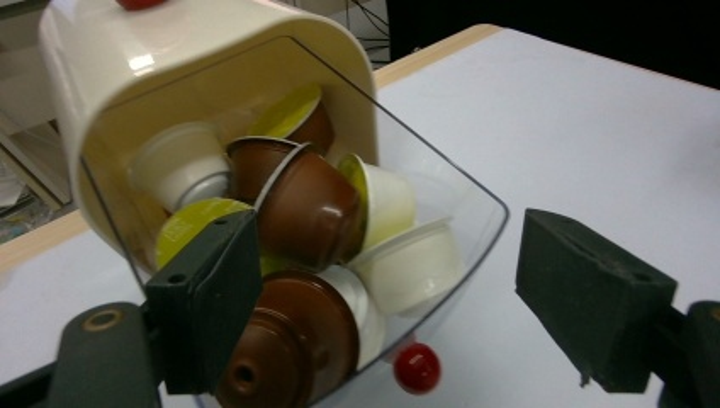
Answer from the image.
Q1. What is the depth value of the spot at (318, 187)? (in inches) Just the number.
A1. 5.4

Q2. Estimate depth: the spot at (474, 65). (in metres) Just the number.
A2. 0.517

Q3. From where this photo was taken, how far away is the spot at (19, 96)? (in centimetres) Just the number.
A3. 119.7

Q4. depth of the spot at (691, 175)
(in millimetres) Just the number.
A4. 334

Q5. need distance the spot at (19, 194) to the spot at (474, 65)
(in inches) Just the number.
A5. 68.1

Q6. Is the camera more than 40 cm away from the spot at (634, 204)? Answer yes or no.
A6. No.

